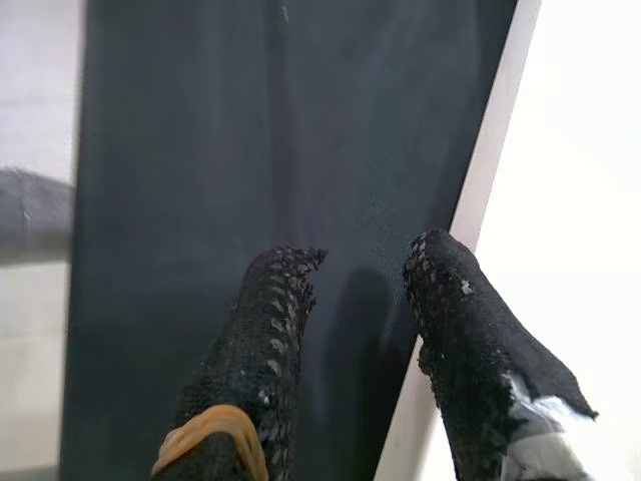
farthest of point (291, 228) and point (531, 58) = point (291, 228)
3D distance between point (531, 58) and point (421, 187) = 0.05 metres
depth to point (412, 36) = 0.16 metres
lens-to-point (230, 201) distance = 0.16 metres
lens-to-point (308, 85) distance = 0.16 metres
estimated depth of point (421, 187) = 0.16 metres
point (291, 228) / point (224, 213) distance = 0.03 metres
